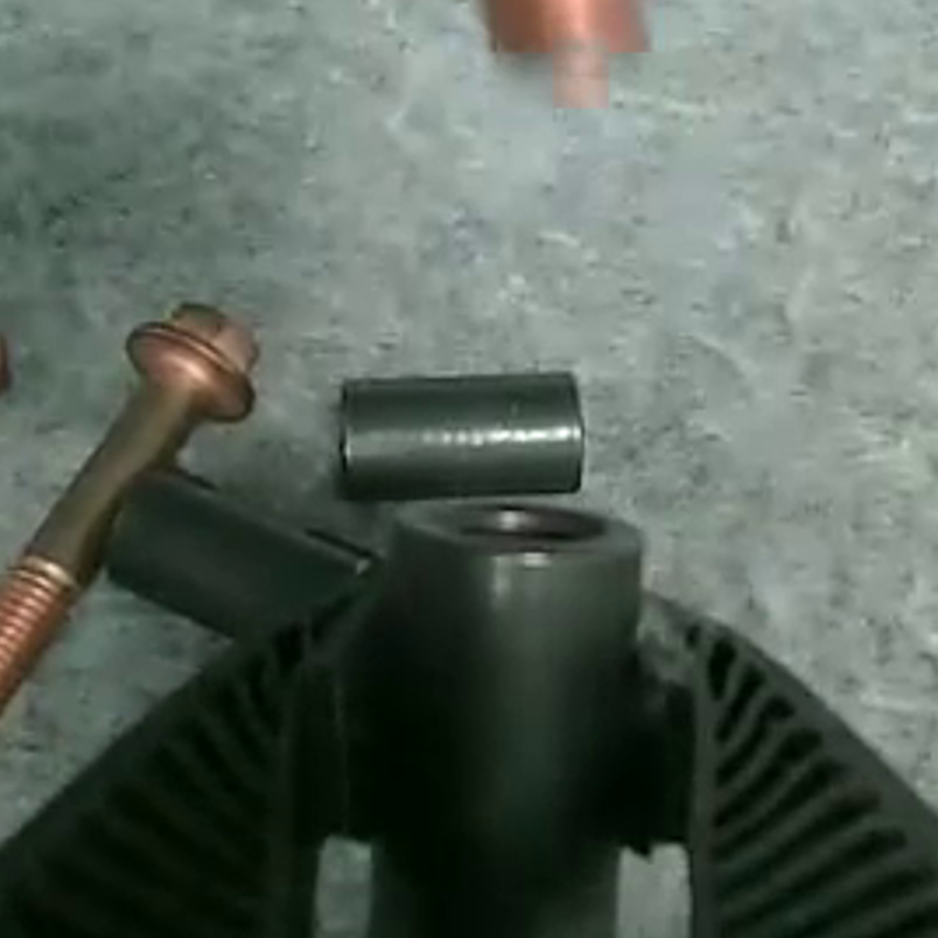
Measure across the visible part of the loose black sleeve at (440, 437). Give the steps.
Physical span ≈ 3.5 cm
Opposite edges: (339, 441), (584, 432)
Span in pixels = √((584 - 339)² + (441 - 432)²) = 245 px
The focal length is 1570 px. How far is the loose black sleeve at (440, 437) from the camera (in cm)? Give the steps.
Depth = focal length × physical span / span in pixels = 1570 × 3.5 / 245 = 22.4 cm
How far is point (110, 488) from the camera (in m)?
0.222
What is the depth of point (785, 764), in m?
0.107
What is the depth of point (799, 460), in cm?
23.9
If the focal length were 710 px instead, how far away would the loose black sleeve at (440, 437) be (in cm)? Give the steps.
Depth = focal length × physical span / span in pixels = 710 × 3.5 / 245 = 10.1 cm
